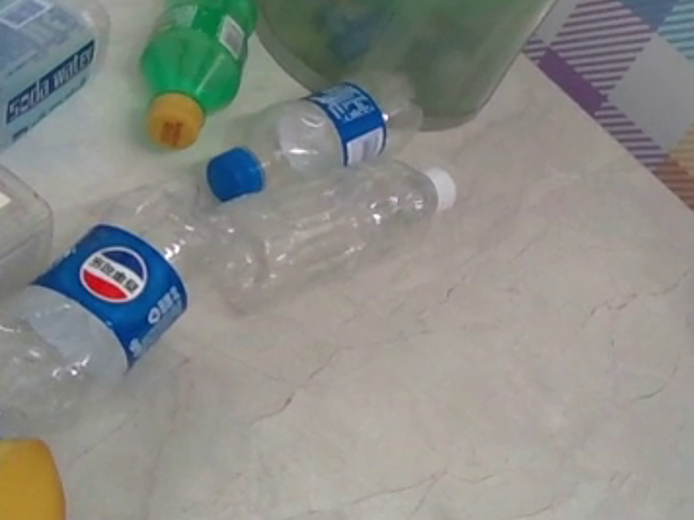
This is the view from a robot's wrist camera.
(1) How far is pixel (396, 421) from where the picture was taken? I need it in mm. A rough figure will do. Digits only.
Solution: 412
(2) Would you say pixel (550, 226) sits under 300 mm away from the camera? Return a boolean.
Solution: false
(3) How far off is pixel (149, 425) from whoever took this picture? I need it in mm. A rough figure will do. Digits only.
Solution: 365
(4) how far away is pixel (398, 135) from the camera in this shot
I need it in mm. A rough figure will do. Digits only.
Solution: 508
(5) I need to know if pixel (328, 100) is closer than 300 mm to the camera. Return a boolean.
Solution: false
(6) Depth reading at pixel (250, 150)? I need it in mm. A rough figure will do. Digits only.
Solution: 445
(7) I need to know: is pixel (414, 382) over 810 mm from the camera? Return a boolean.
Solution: false
